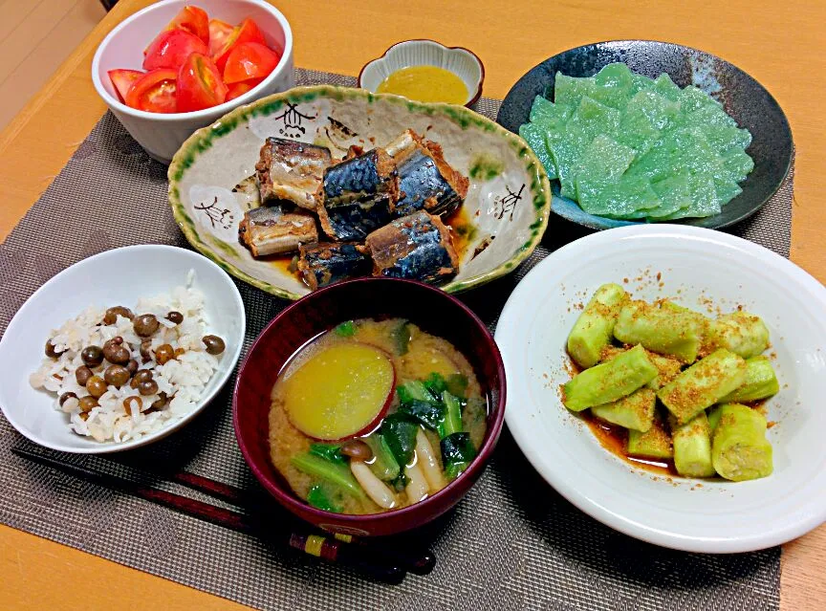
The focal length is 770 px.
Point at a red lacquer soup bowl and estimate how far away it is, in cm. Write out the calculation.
Position in the image: (326, 318)
Opposite edges: (242, 447), (485, 326)
Size in pixels = √((485 − 242)² + (447 − 326)²) = 271 px
Actual size ≈ 12.8 cm
Distance from the camera = focal length × actual size ÷ size in pixels = 770 × 12.8 ÷ 271 = 36.4 cm
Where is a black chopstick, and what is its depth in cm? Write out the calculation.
Position in the image: (232, 519)
Opposite edges: (11, 450), (404, 574)
Size in pixels = √((404 − 11)² + (574 − 450)²) = 412 px
Actual size ≈ 19.8 cm
Distance from the camera = focal length × actual size ÷ size in pixels = 770 × 19.8 ÷ 412 = 37.0 cm
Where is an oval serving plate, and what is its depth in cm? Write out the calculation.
Position in the image: (366, 125)
Opposite edges: (171, 168), (547, 183)
Size in pixels = √((547 − 171)² + (183 − 168)²) = 376 px
Actual size ≈ 22.7 cm
Distance from the camera = focal length × actual size ÷ size in pixels = 770 × 22.7 ÷ 376 = 46.5 cm
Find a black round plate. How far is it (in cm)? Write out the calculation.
Position in the image: (684, 75)
Opposite edges: (526, 75), (790, 146)
Size in pixels = √((790 − 526)² + (146 − 75)²) = 273 px
Actual size ≈ 17.9 cm
Distance from the camera = focal length × actual size ÷ size in pixels = 770 × 17.9 ÷ 273 = 50.5 cm
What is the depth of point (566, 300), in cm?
40.1
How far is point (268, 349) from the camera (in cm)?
36.1
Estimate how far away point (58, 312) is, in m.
0.42
